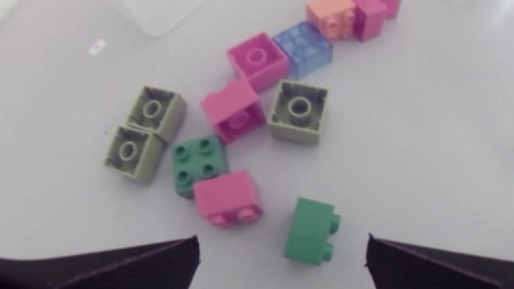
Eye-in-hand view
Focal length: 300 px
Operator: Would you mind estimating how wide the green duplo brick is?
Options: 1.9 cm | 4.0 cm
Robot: 1.9 cm
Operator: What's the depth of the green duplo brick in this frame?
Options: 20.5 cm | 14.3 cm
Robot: 14.3 cm
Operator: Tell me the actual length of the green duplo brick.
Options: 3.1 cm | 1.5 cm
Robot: 3.1 cm
